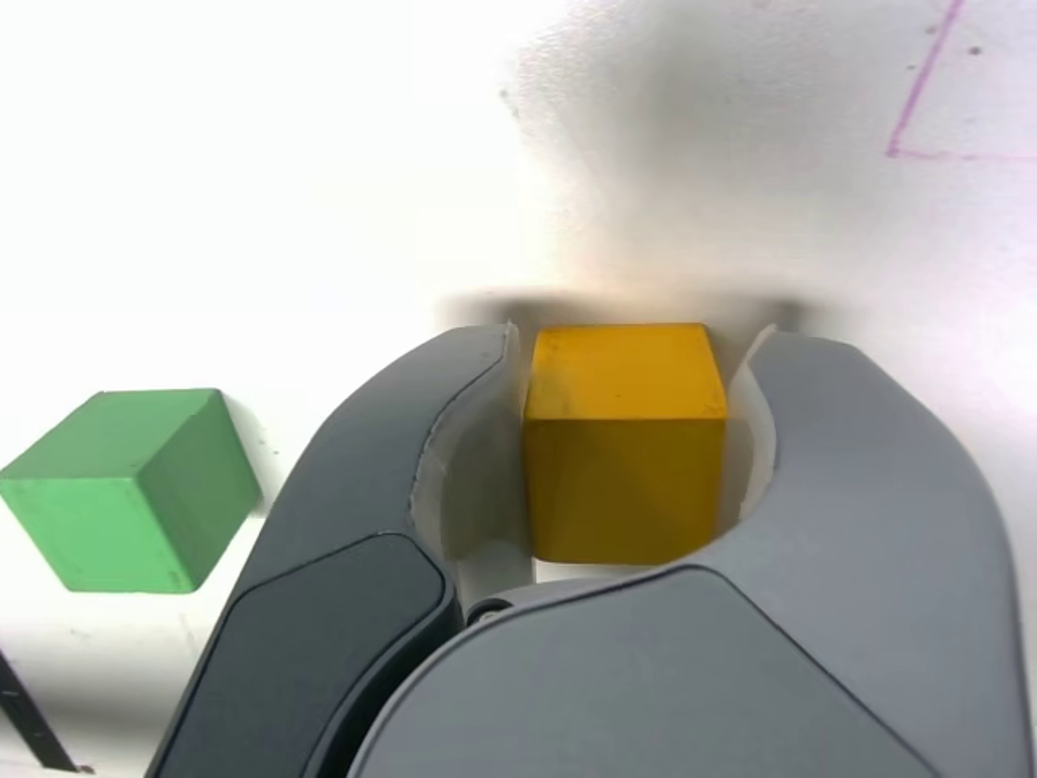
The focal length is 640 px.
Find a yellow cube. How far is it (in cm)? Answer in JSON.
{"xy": [624, 441], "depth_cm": 11.7}
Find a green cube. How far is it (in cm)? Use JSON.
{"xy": [130, 487], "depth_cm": 14.8}
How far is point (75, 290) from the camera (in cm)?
16.6
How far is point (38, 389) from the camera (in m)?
0.186
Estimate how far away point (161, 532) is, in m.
0.155
